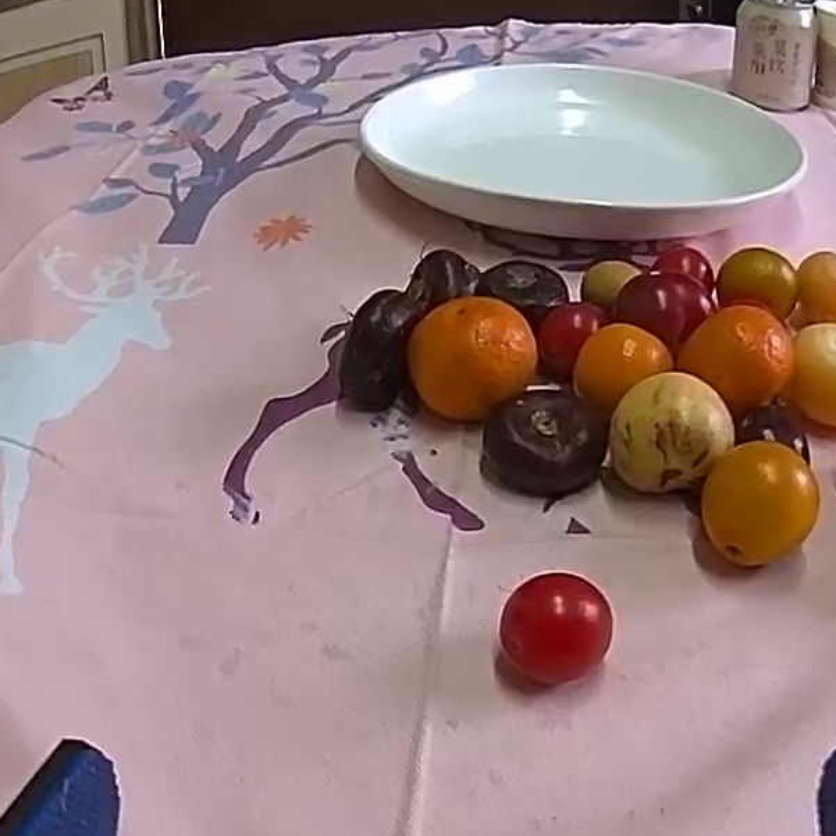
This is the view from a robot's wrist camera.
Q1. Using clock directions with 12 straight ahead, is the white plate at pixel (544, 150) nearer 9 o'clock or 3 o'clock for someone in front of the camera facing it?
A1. 9 o'clock

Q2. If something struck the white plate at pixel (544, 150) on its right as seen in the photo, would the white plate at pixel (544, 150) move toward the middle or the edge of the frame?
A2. the middle

